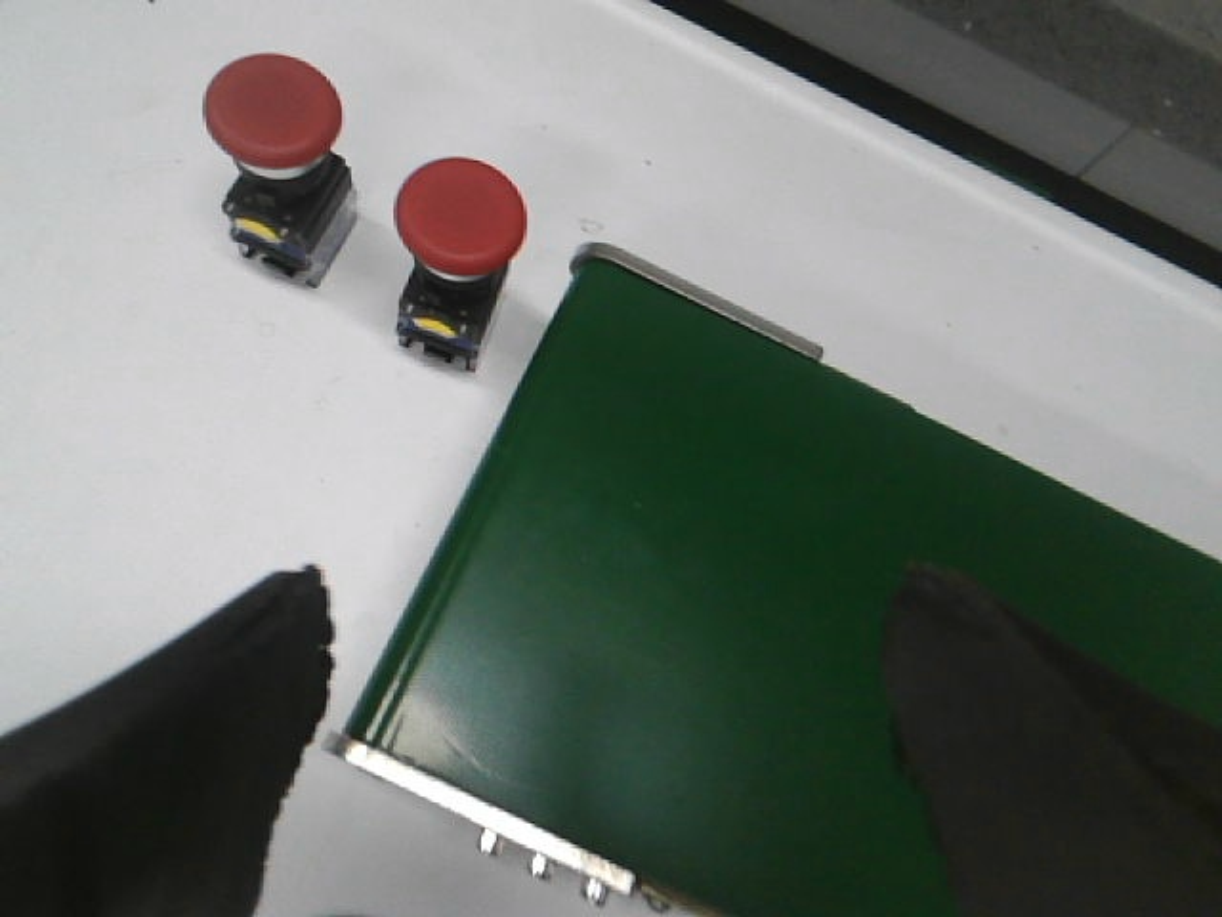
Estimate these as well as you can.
Measured across, the red button located at (273, 113) comes to 4 centimetres.
The red button located at (273, 113) lies at roughly 27 centimetres from the camera.
